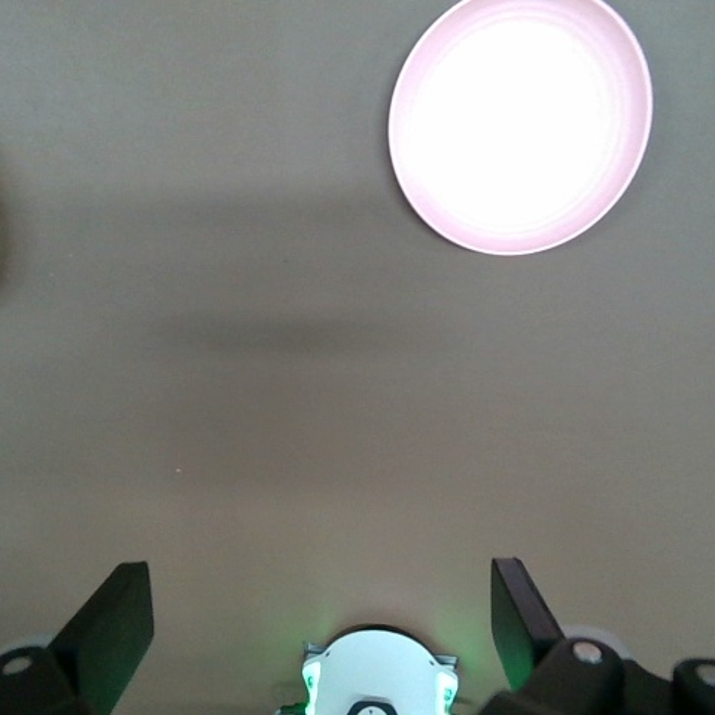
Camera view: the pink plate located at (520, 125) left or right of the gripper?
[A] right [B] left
A
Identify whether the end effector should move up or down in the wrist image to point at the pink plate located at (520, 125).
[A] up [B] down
A
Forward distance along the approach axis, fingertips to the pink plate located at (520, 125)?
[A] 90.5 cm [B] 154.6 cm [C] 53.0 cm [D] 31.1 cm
D
